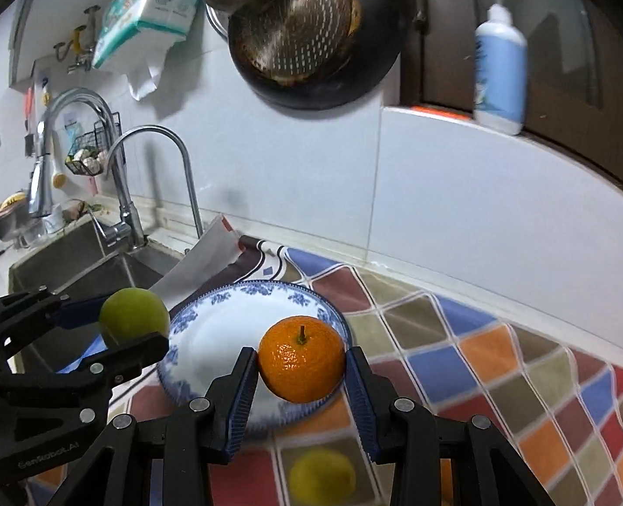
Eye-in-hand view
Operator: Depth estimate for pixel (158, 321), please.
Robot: 0.127 m.
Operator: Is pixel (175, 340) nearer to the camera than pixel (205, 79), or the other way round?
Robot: Pixel (175, 340).
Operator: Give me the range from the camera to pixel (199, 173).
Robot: 0.454 m.
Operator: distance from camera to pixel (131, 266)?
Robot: 0.466 m.
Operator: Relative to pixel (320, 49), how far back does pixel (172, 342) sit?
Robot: 0.049 m.
